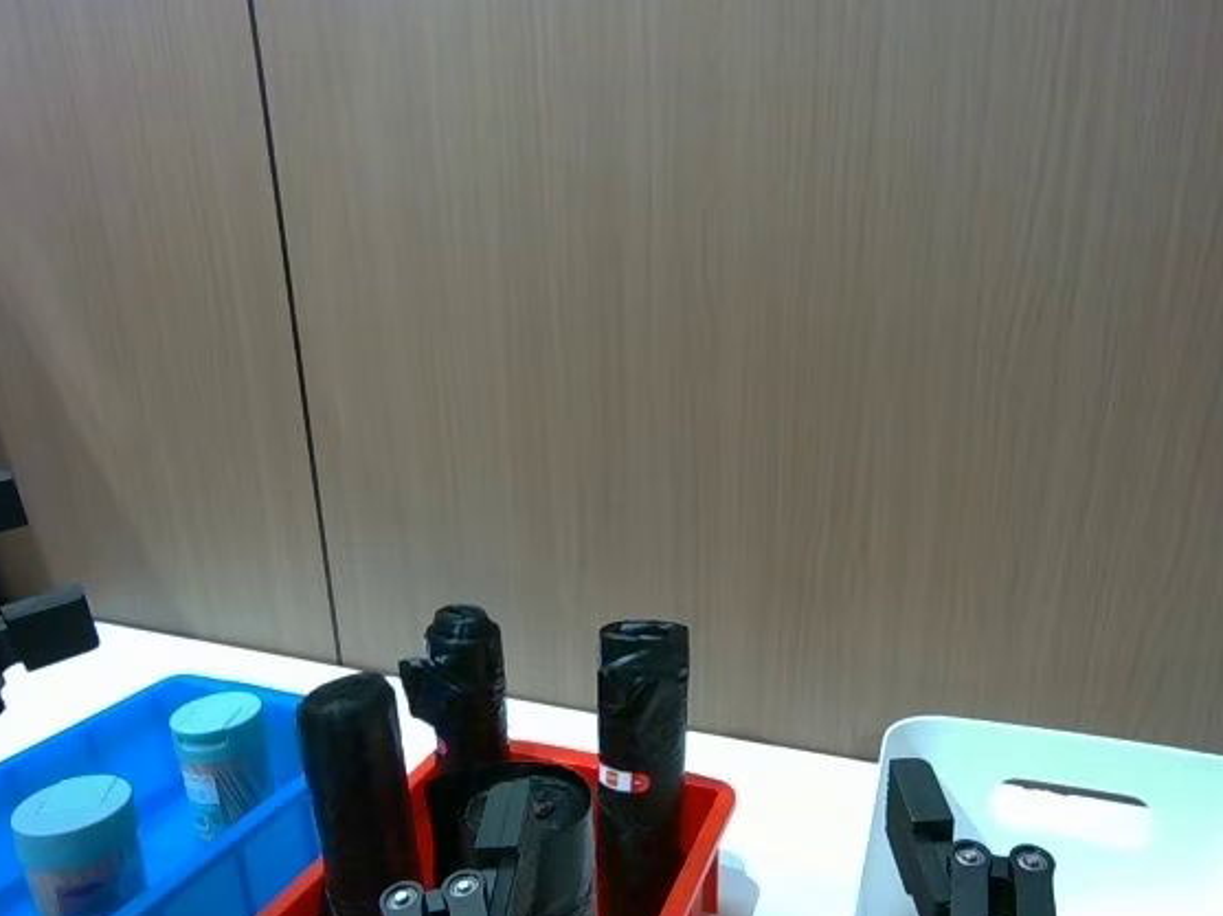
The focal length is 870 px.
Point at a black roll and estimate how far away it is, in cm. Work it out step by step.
Pixel: (348, 721)
Edge pixels: (323, 853), (417, 843)
Apparent size = sqrt((417 - 323)**2 + (853 - 843)**2) = 95 px
Real size ~ 3.9 cm
Depth = focal length * real size / apparent size = 870 * 3.9 / 95 = 35.7 cm
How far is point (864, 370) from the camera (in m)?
0.54
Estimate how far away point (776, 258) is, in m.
0.54
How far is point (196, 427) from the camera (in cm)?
71.7
